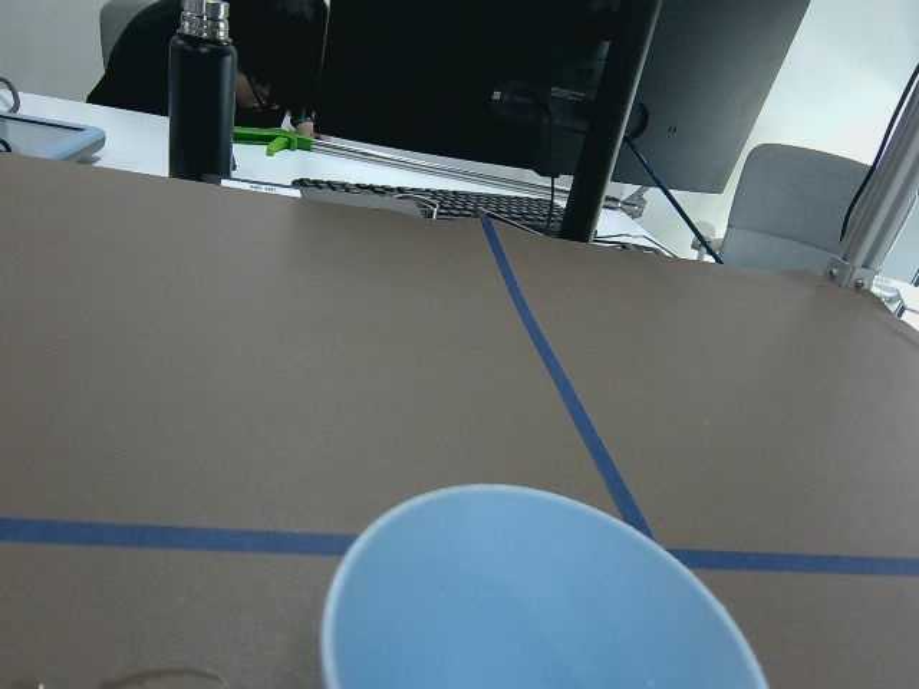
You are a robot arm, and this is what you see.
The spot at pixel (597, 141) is 8.2 cm above the table.
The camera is 17.6 cm above the table.
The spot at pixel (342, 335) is 0.0 cm above the table.
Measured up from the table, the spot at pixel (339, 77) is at 8.9 cm.
